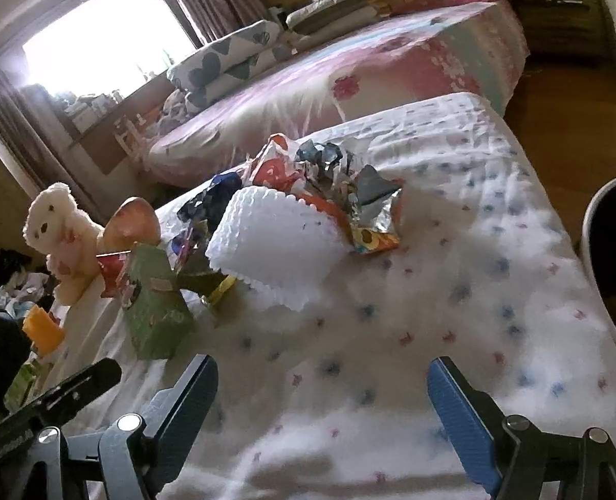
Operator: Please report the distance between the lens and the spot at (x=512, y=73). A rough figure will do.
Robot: About 98 cm.
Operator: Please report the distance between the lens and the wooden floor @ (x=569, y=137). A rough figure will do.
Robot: About 86 cm.
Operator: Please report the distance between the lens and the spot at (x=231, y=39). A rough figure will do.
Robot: About 145 cm.
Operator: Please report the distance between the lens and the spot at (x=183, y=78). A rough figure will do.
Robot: About 147 cm.
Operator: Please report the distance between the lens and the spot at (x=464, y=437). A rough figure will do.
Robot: About 7 cm.
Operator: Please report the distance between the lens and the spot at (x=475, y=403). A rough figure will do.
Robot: About 7 cm.
